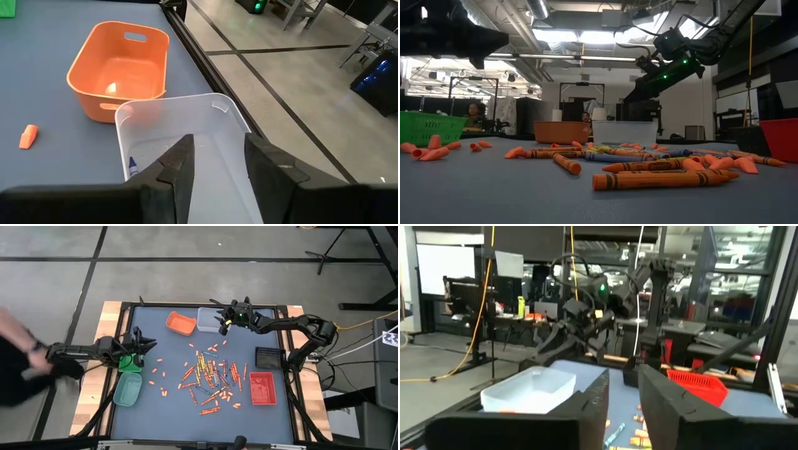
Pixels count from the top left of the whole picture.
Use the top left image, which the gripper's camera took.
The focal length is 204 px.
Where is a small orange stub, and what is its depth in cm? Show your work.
Pixel: (28, 136)
Opposite edges: (22, 148), (34, 125)
Span in the image = sqrt((34 - 22)^2 + (148 - 125)^2) = 26 px
True span: about 2.5 cm
Depth = focal length * true span / span in the image = 204 * 2.5 / 26 = 19.6 cm
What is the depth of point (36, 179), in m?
0.19
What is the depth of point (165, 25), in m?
0.45
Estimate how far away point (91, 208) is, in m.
0.04
